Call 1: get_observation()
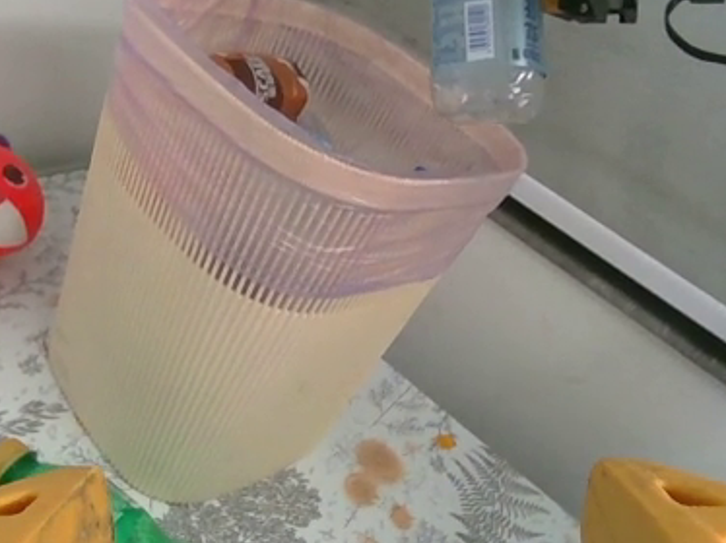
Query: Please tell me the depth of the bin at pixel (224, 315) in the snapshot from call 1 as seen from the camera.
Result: 43.9 centimeters.
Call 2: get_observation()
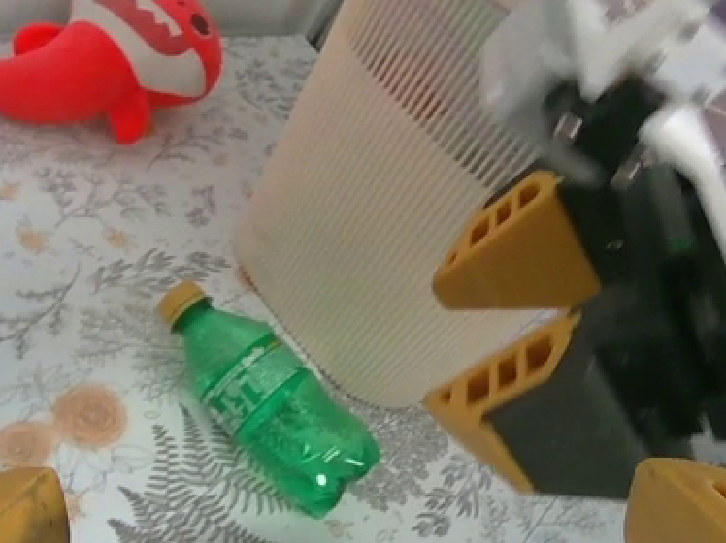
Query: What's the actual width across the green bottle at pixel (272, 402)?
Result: 5.8 centimeters.
